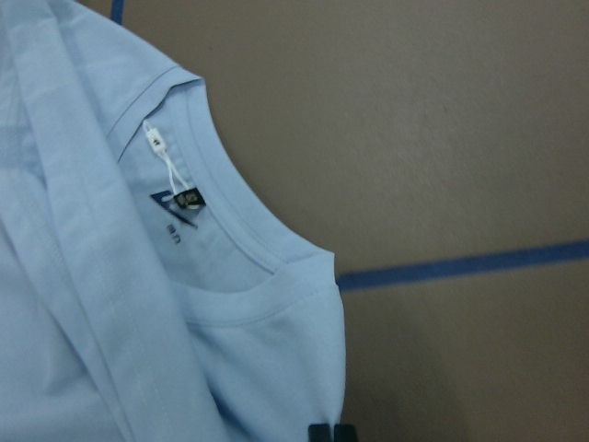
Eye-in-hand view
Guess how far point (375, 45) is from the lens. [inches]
11.4 inches

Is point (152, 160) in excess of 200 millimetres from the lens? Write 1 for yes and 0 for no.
1

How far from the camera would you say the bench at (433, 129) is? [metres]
0.261 metres

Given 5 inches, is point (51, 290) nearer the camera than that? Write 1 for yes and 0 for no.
0

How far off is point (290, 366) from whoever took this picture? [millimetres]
202 millimetres

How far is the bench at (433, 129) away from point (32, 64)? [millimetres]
277 millimetres

